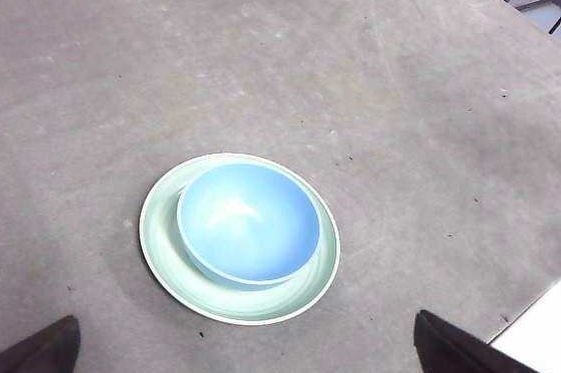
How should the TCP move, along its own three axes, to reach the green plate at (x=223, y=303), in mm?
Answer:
Left 25 millimetres / down 151 millimetres / forward 259 millimetres
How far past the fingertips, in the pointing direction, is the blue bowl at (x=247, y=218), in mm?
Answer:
Roughly 339 millimetres
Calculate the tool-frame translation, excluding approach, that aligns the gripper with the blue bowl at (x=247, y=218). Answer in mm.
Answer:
Left 3 millimetres / down 97 millimetres
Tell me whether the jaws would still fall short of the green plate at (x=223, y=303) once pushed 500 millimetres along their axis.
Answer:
No
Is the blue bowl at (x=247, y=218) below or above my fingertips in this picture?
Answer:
Above
